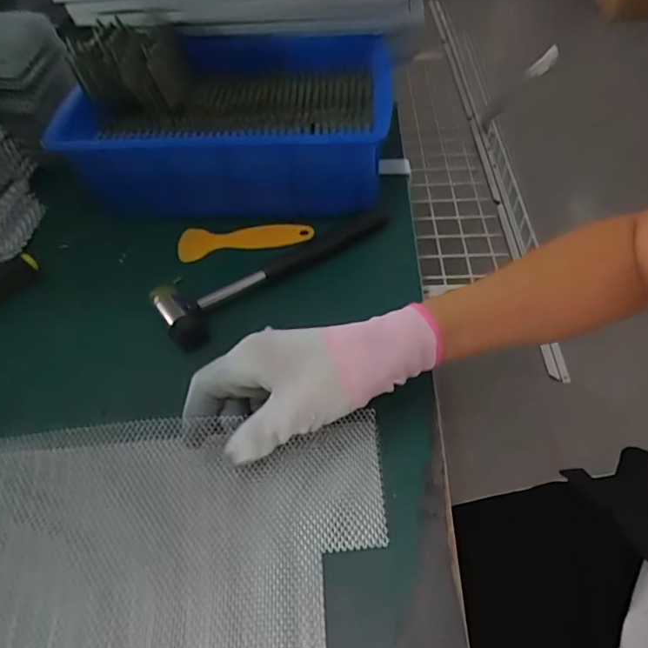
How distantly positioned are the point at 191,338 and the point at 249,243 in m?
0.12

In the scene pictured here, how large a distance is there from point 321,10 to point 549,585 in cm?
60.4

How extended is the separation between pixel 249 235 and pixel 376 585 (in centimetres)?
32.7

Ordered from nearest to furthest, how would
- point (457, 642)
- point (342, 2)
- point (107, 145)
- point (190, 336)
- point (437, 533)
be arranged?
point (457, 642)
point (437, 533)
point (190, 336)
point (107, 145)
point (342, 2)

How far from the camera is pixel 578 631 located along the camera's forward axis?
411mm

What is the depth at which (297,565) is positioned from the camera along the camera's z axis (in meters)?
0.29

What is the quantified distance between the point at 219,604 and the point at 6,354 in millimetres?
307

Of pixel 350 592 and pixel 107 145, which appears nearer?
pixel 350 592

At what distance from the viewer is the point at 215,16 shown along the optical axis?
55.8 centimetres

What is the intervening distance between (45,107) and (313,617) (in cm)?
55.6

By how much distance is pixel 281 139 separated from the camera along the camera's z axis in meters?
0.44

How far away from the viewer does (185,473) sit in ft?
1.04

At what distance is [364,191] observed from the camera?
0.50m

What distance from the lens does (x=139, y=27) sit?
22.77 inches

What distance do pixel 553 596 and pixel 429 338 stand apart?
0.30 meters

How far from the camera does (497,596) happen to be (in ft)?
1.46

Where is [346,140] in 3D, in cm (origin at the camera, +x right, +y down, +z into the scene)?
(2.0, -15.1, 43.6)

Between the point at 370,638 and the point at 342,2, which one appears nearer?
the point at 370,638

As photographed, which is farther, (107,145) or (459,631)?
(107,145)

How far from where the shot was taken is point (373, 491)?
12.44 inches

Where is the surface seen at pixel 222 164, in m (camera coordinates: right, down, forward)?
(-0.089, -0.140, 0.473)

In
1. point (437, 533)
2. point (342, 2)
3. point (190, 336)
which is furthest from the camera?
point (342, 2)

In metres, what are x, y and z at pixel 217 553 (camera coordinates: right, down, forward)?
(-0.064, 0.138, 0.300)
